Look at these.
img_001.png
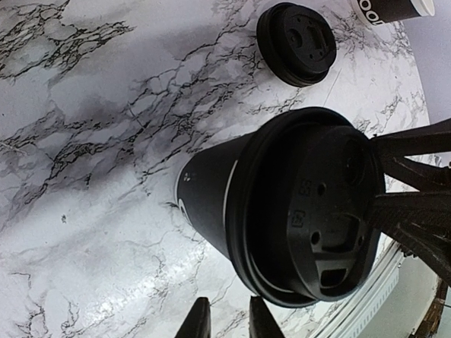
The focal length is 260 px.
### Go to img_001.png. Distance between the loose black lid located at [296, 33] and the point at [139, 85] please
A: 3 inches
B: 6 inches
B

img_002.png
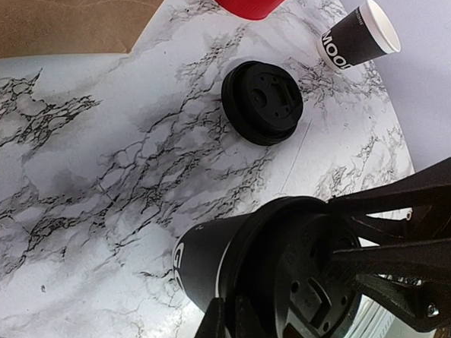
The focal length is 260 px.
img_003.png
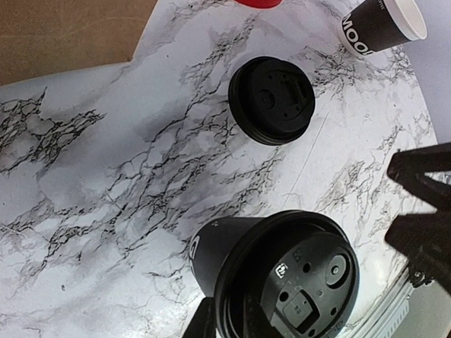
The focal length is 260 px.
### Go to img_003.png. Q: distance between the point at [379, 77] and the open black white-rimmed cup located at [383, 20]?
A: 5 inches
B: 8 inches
A

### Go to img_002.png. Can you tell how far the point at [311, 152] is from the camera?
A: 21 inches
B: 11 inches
B

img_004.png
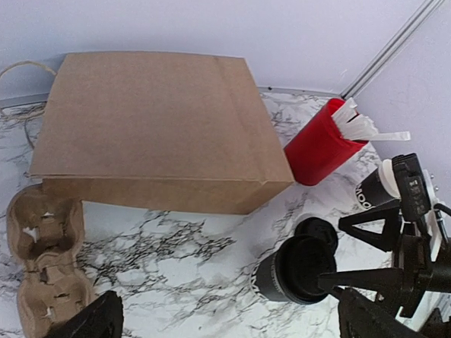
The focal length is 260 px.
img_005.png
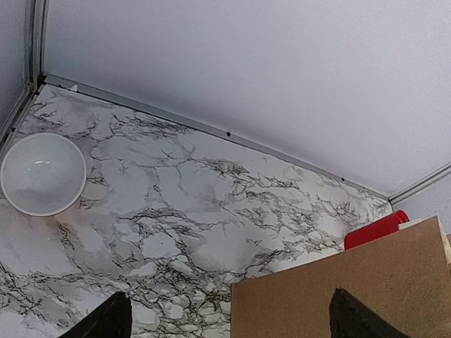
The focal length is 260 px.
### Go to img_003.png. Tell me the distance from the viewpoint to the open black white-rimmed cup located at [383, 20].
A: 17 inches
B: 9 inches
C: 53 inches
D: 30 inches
B

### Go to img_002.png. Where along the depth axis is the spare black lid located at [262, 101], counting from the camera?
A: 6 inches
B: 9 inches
B

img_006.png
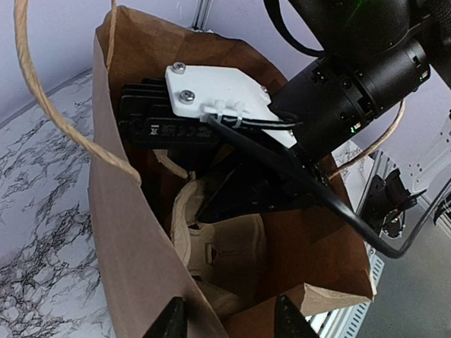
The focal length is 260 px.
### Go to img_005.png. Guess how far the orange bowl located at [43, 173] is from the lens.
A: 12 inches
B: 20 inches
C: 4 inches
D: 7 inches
A

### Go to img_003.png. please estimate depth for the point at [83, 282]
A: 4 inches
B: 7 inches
B

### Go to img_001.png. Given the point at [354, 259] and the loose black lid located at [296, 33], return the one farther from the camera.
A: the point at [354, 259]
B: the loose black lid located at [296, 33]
B

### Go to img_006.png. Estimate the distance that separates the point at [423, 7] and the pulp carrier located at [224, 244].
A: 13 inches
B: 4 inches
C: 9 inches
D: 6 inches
C

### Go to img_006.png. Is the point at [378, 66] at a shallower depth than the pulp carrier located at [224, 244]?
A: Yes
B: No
A

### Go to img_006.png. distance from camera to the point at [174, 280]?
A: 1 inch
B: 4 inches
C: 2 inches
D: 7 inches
B

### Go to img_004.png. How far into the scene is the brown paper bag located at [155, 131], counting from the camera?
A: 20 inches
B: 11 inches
B

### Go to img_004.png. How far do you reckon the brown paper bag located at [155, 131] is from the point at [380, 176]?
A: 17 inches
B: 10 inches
A

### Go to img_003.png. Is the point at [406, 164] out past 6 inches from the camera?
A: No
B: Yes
A

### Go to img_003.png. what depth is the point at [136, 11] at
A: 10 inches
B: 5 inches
B

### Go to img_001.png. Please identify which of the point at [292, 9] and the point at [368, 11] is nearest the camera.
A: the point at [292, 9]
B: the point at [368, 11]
A

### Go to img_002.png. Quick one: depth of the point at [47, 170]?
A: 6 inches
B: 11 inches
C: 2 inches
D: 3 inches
A

